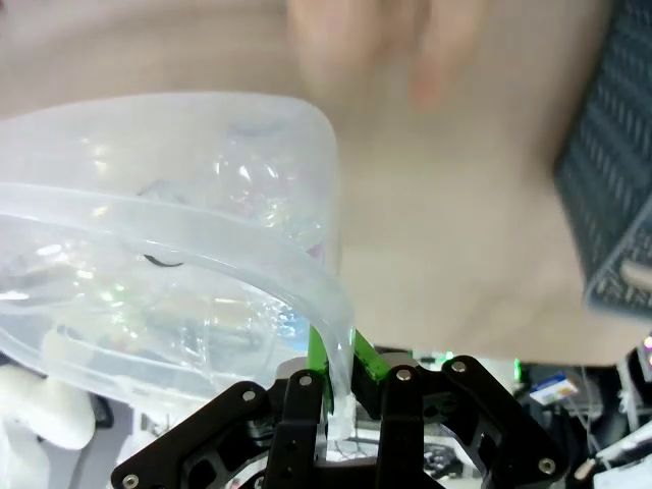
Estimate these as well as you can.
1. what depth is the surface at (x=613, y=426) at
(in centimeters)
141.0
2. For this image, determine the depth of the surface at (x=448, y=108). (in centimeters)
25.1
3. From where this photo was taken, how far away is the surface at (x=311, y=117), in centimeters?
26.3
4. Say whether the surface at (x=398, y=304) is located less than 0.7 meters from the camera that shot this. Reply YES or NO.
YES
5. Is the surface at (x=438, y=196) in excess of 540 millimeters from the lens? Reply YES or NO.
NO
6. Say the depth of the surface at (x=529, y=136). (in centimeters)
25.1
